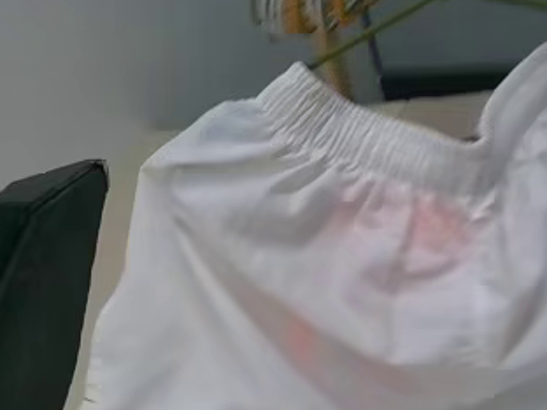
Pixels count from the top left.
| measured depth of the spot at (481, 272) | 32.6 centimetres |
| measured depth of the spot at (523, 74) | 33.5 centimetres |
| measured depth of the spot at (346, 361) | 34.3 centimetres |
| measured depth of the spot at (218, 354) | 37.3 centimetres |
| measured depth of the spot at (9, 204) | 7.8 centimetres |
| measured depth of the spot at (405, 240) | 32.8 centimetres |
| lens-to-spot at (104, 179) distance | 10.6 centimetres |
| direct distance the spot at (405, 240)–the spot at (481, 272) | 3.8 centimetres |
